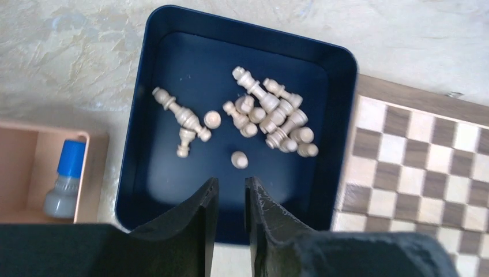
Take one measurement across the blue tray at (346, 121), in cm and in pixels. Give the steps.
Physical size ≈ 18.5 cm
Edge pixels: (218, 241), (256, 25)
Apparent size = √((256 - 218)² + (241 - 25)²) = 219 px
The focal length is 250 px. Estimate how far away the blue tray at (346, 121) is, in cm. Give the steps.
Depth = focal length × physical size / apparent size = 250 × 18.5 / 219 = 21.1 cm
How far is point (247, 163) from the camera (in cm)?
25.2
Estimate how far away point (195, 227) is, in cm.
7.9
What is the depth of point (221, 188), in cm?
25.8
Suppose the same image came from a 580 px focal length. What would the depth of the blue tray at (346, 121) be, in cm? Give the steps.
Depth = focal length × physical size / apparent size = 580 × 18.5 / 219 = 49.0 cm
